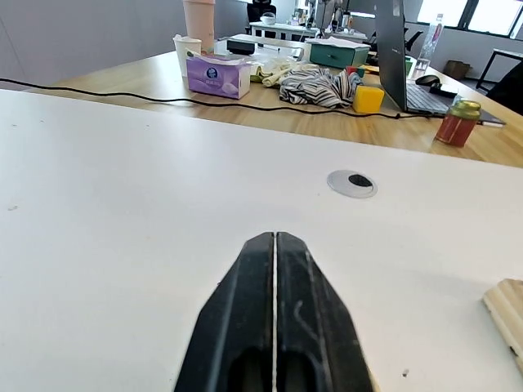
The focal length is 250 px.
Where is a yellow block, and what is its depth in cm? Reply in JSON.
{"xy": [369, 97], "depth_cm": 56.7}
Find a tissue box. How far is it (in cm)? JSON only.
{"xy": [211, 75], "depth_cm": 57.1}
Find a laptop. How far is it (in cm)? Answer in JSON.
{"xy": [413, 98], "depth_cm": 69.0}
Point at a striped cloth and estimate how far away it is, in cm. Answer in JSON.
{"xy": [313, 86], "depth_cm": 60.7}
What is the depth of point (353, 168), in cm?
33.7
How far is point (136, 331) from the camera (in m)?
0.15
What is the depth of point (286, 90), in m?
0.61
